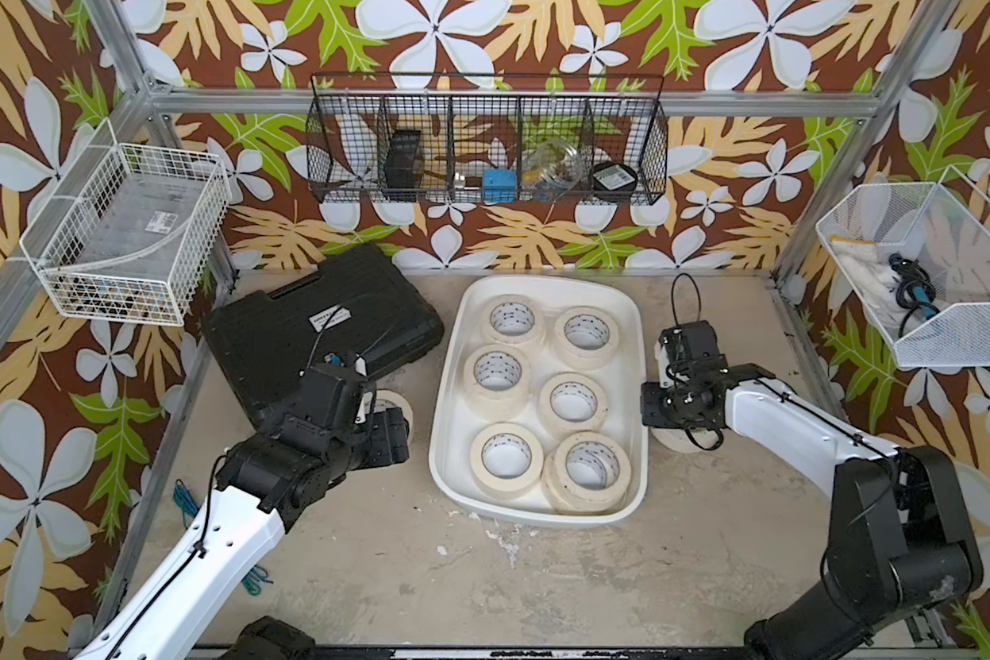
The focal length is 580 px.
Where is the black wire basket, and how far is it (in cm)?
(602, 139), 100.4 cm
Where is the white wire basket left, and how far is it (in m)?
(133, 233), 0.802 m
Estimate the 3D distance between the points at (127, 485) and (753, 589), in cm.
96.5
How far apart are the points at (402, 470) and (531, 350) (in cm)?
30.7
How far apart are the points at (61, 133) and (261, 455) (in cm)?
57.0
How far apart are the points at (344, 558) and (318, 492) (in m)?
0.37
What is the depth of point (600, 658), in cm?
78.1
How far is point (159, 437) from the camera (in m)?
1.04
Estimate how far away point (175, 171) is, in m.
0.87
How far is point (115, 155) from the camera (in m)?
0.83
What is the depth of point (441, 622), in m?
0.81
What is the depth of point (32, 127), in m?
0.72
